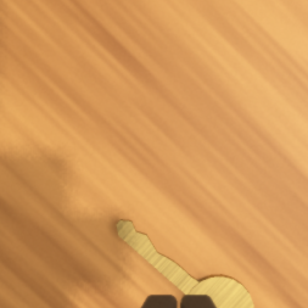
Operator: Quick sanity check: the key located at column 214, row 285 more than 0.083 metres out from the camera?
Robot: Yes.
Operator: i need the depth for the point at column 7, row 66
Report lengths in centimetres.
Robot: 19.6 centimetres.
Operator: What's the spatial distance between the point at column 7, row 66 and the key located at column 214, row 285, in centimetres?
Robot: 10.1 centimetres.
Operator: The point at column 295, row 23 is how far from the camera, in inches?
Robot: 7.6 inches.
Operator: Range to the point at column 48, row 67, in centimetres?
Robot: 19.5 centimetres.
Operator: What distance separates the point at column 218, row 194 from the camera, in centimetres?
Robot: 19.8 centimetres.
